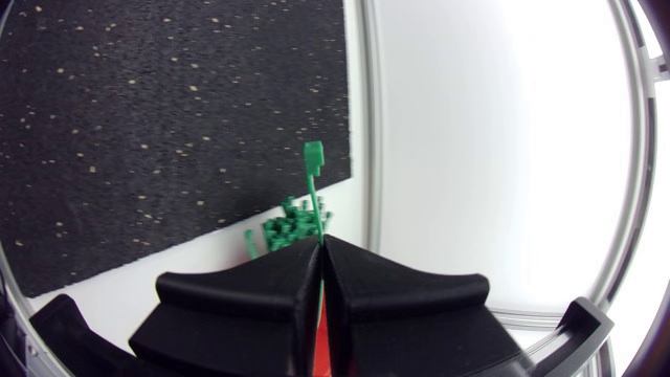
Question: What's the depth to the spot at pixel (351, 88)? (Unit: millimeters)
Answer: Maybe 496 millimeters.

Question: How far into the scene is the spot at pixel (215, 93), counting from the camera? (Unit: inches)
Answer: Looks like 9.4 inches.

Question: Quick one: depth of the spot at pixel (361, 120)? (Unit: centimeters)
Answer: 55.3 centimeters, roughly.

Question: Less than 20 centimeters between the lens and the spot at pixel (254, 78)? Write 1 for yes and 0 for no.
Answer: 0

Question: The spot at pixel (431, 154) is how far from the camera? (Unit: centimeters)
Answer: 52.3 centimeters or so.

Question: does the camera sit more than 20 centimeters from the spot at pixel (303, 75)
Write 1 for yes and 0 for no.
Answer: 1

